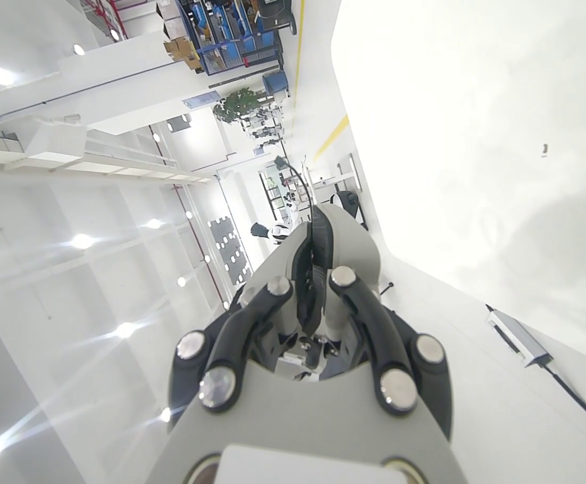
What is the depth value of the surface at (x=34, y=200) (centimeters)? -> 490.2
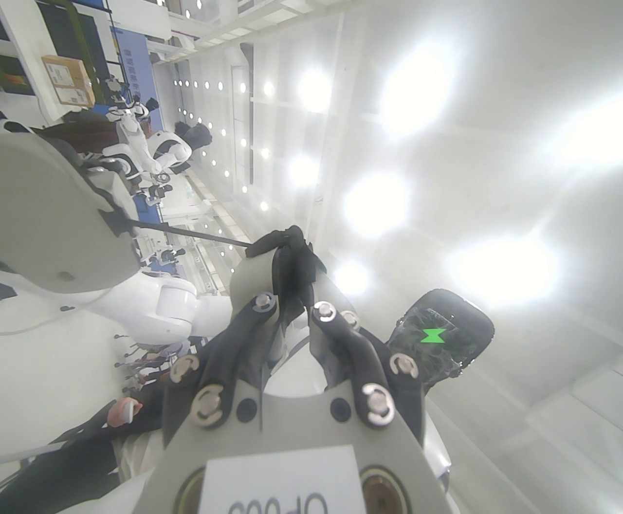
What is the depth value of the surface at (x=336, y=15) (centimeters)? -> 423.8
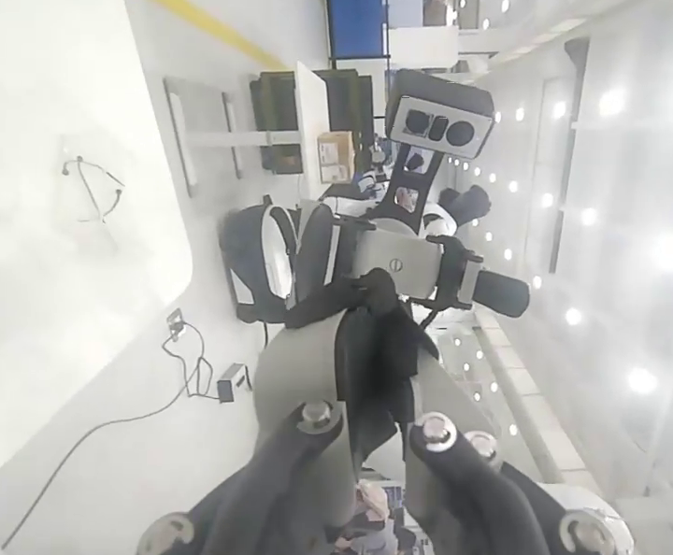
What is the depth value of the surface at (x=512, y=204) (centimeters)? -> 731.6
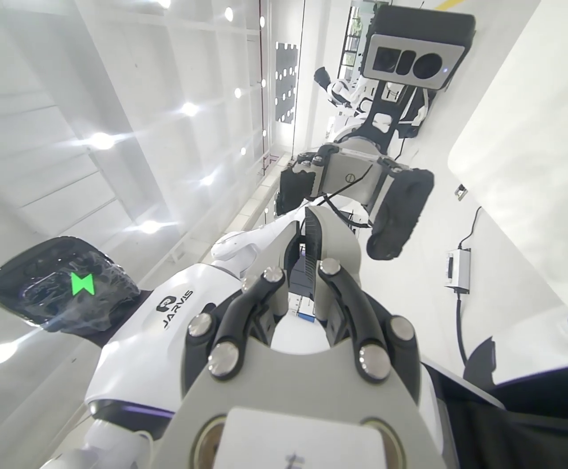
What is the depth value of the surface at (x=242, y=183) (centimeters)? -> 767.4
